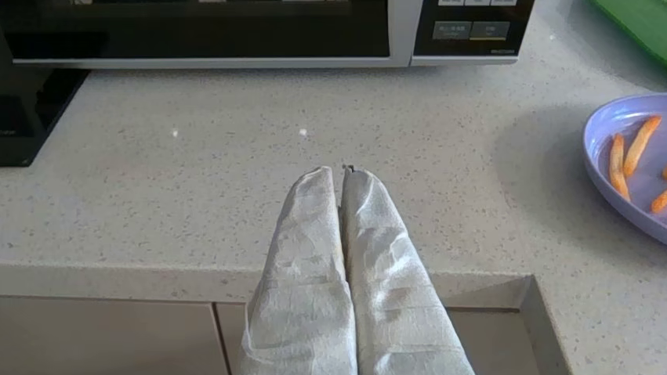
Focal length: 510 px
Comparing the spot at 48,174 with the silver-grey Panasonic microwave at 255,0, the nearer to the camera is the spot at 48,174.
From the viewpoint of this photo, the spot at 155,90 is 0.479 metres away.
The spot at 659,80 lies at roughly 0.500 metres from the camera.
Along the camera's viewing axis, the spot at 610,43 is 0.543 metres out.
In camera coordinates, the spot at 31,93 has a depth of 0.448 metres.
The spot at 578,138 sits 0.438 metres from the camera.
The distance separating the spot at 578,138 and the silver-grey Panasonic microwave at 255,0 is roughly 0.299 metres.
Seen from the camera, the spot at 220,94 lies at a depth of 0.478 metres.
